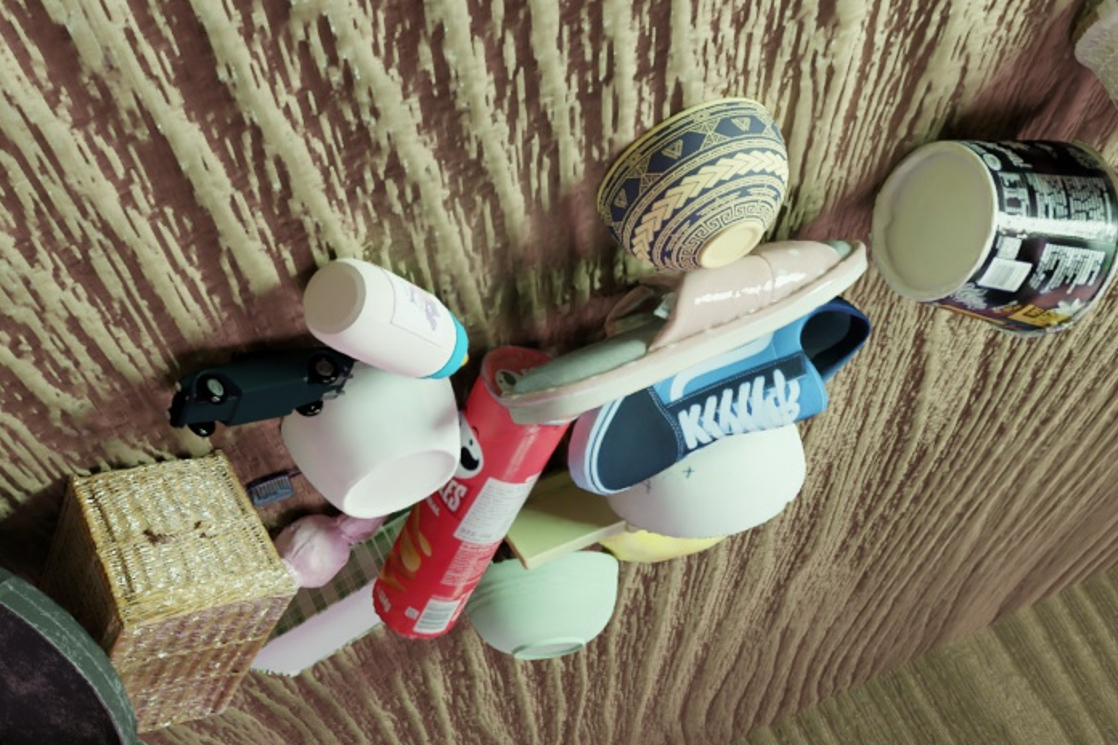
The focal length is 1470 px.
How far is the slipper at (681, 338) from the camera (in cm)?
93.0
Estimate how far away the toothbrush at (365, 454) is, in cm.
101.8
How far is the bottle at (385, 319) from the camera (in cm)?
84.6
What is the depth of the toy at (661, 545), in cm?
133.8
